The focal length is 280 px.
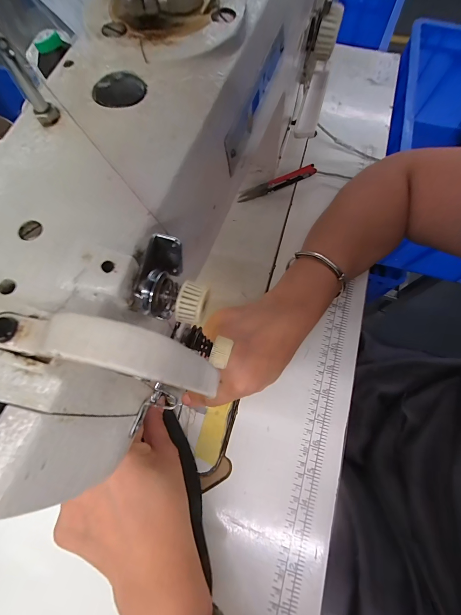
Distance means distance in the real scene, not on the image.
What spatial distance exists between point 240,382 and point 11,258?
17.2 centimetres

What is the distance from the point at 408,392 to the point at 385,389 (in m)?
0.033

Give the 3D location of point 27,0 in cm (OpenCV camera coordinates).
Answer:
(-25.4, -38.3, 34.6)

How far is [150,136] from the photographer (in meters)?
0.110

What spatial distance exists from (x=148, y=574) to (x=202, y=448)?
0.106 meters

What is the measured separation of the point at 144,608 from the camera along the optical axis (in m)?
0.167

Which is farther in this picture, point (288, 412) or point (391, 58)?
point (391, 58)

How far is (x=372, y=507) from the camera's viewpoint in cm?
36.0

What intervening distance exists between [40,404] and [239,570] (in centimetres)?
26.5

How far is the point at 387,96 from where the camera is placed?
19.22 inches

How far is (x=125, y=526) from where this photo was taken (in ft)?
0.594

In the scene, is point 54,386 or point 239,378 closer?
point 54,386

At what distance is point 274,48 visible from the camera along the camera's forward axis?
0.168 meters

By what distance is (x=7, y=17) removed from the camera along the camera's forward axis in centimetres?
37.2

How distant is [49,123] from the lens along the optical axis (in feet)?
0.357

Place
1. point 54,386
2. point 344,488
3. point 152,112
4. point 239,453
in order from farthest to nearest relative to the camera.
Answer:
1. point 344,488
2. point 239,453
3. point 152,112
4. point 54,386

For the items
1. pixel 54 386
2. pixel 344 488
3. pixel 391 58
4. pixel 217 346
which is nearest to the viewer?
pixel 54 386

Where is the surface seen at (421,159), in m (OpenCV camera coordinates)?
(0.193, -0.150, 0.281)

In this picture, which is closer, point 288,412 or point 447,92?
point 288,412

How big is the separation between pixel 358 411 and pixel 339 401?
5.31 inches

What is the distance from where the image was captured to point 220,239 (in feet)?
1.142

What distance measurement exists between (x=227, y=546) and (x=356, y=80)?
64.4cm

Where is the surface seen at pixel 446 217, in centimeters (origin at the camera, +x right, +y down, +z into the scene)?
(20.7, -8.7, 26.6)
